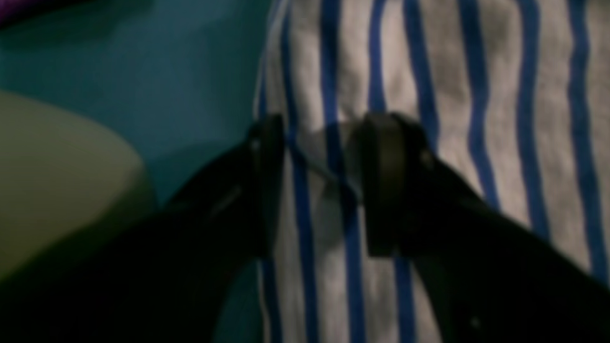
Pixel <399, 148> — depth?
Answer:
8.4 cm
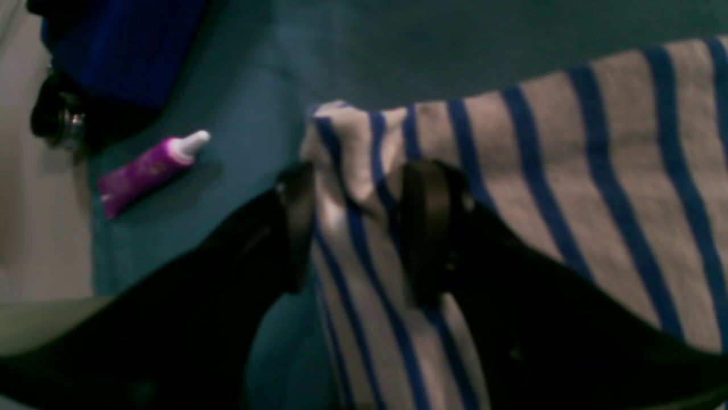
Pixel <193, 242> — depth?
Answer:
15.6 cm
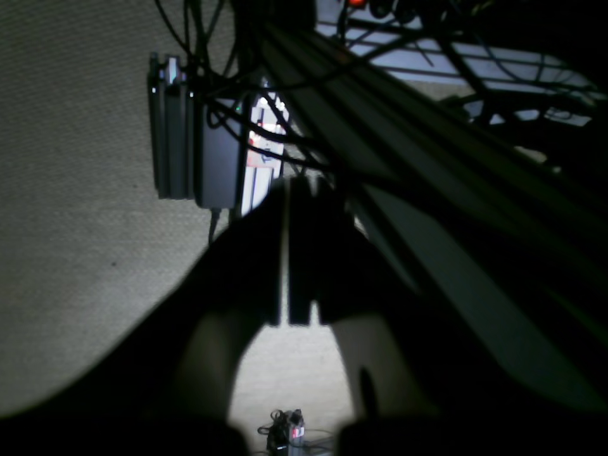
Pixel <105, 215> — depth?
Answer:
64.2 cm
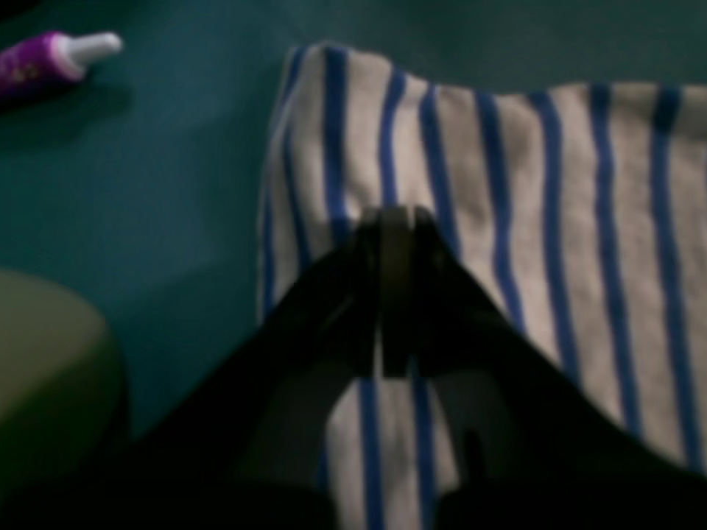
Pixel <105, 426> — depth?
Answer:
14.7 cm
